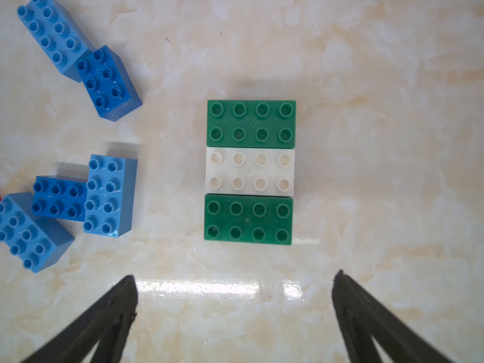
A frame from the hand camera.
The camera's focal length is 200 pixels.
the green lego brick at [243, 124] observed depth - 146mm
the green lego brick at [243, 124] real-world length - 63mm
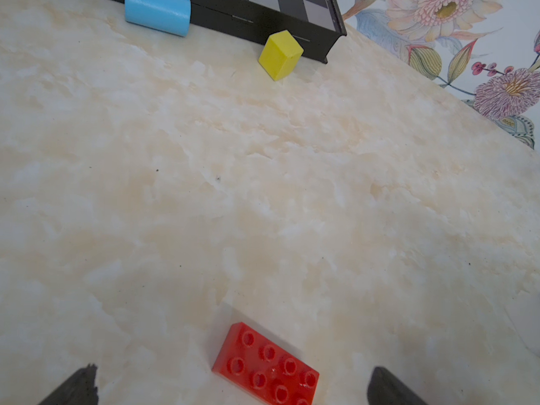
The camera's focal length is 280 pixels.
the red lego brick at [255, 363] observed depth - 176mm
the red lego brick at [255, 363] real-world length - 67mm
